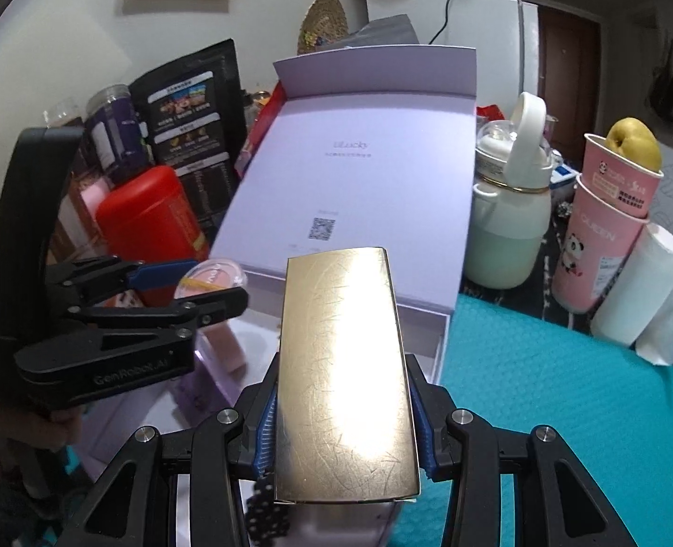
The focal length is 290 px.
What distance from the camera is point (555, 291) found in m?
0.26

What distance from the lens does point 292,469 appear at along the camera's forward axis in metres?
0.07

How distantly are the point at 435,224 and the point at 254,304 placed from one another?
0.18 m

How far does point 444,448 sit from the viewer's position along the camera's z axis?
64mm

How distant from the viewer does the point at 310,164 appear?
261mm

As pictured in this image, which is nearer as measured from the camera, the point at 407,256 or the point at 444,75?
the point at 407,256

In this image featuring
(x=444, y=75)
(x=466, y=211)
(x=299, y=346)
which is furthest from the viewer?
(x=444, y=75)

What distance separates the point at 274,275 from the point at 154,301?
5.97 inches

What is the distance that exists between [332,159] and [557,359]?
272 millimetres

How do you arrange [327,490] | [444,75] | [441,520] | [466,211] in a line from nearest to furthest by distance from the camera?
[327,490], [441,520], [466,211], [444,75]

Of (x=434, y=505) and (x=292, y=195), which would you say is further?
(x=292, y=195)

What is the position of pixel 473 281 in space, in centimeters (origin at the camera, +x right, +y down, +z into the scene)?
(14.2, 0.8, 27.8)

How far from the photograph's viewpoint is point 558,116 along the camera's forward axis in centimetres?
224.3

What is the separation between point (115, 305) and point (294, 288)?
0.738ft

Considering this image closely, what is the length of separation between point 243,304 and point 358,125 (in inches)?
7.97

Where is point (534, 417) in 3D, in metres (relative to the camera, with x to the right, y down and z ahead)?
(0.150, 0.108, 0.162)

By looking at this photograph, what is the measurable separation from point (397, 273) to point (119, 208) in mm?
250

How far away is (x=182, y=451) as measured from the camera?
6.2 centimetres

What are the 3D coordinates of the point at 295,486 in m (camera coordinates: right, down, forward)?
(-0.013, 0.065, 0.071)

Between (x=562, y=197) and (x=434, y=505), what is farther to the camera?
(x=562, y=197)

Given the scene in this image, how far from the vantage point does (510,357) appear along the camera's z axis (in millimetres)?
203

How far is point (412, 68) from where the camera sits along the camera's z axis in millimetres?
233

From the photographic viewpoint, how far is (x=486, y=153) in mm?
207
